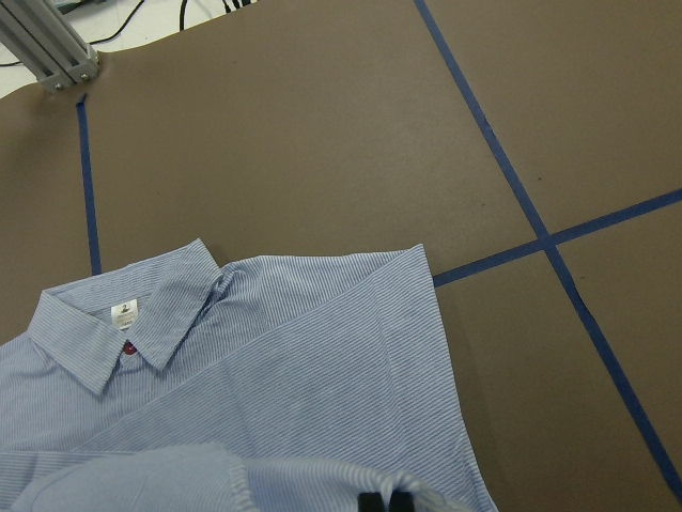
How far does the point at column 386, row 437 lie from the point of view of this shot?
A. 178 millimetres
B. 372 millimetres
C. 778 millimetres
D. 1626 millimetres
B

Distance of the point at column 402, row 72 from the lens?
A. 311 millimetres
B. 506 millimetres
B

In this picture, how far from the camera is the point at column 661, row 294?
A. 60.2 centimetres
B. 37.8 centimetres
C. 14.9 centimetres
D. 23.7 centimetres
B

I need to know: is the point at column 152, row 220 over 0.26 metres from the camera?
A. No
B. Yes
B

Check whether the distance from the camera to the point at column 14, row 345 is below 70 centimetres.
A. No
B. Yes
B

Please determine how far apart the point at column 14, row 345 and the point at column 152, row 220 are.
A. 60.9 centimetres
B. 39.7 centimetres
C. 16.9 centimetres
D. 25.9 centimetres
C

